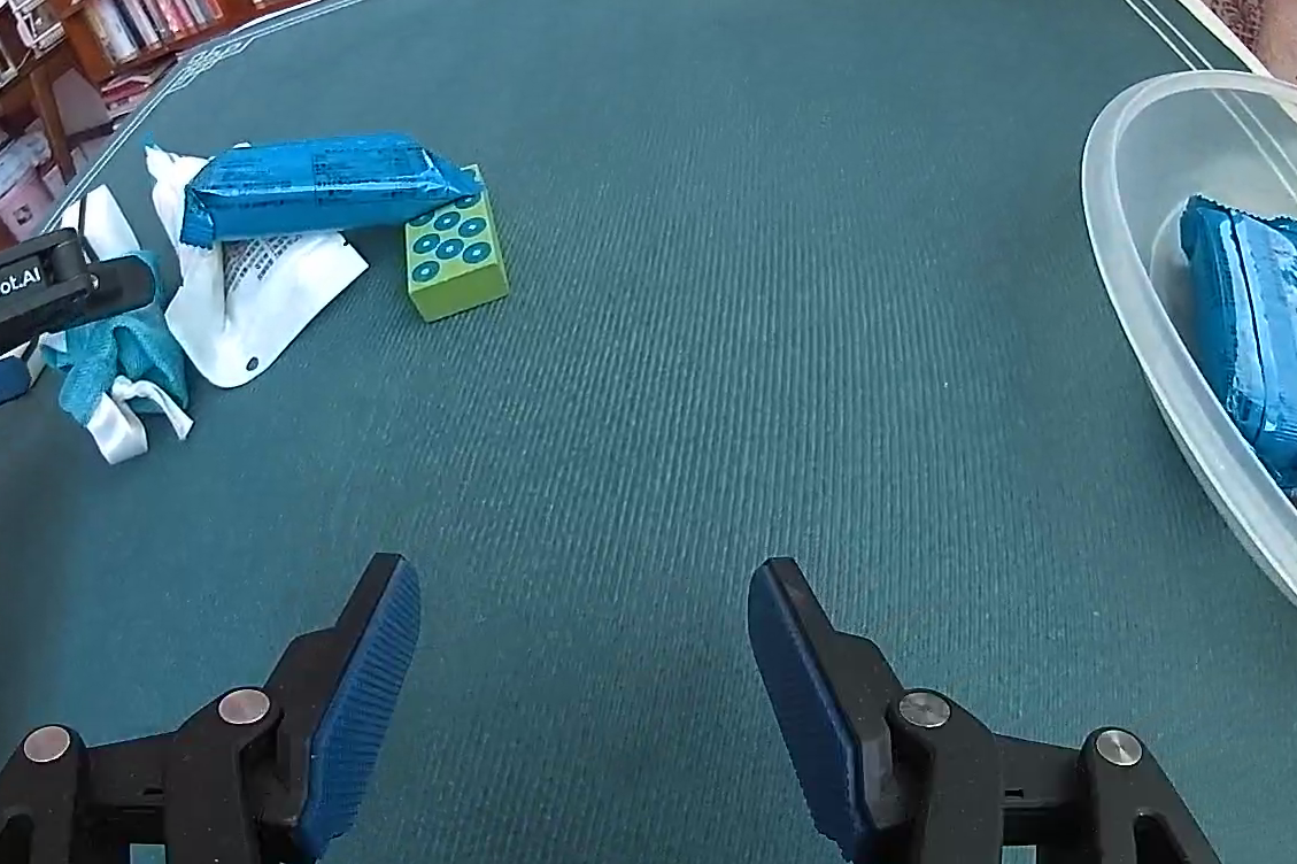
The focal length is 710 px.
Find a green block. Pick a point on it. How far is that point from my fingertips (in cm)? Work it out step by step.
Where the fingertips would meet: at (586, 577), depth: about 12.9 cm
Green block: at (453, 249), depth: about 21.6 cm
Forward = object depth - fingertip depth = 21.6 - 12.9 = 8.7 cm
Right of the fingertips: about -4.1 cm
Down from the fingertips: about -7.8 cm
Distance = sqrt(forward^2 + right^2 + down^2) = sqrt(8.7^2 + (-4.1)^2 + (-7.8)^2) = 12.4 cm
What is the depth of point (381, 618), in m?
0.100
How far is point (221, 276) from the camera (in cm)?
22.3
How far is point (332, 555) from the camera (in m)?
0.175
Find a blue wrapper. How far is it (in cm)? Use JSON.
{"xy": [350, 183], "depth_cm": 21.7}
